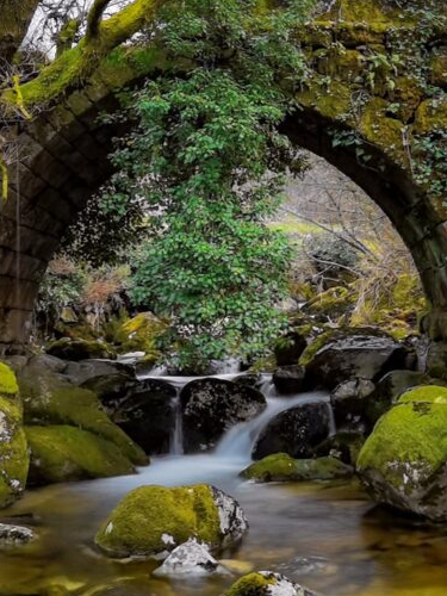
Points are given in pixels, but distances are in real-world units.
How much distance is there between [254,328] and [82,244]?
4772 mm

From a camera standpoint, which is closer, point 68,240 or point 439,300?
point 439,300

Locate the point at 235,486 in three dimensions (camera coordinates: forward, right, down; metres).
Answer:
(7.44, 0.13, 2.02)

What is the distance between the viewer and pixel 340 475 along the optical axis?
295 inches

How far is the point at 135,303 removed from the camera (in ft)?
26.0

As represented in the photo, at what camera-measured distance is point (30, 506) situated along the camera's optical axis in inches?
244

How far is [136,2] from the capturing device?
25.9ft

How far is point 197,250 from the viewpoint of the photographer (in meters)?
7.41

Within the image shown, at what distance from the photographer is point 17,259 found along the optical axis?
9.25 m

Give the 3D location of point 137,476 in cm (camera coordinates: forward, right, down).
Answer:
(798, -99, 205)

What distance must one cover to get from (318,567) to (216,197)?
4.50 metres

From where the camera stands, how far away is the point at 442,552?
15.0 ft

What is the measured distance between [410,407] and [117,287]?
14.8m

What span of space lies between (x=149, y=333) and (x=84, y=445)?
10543 mm

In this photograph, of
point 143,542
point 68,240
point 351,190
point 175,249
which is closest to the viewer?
point 143,542

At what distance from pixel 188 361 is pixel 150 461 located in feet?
6.64

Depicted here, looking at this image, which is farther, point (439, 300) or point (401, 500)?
point (439, 300)

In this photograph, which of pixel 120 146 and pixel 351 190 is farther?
pixel 351 190

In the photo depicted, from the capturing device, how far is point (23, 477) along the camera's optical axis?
656cm

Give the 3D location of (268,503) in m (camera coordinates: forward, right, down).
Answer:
(6.46, 0.42, 1.91)

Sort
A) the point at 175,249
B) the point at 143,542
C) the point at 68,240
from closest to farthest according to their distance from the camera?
1. the point at 143,542
2. the point at 175,249
3. the point at 68,240

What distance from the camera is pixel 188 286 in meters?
7.52

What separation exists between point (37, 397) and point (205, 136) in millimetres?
3581
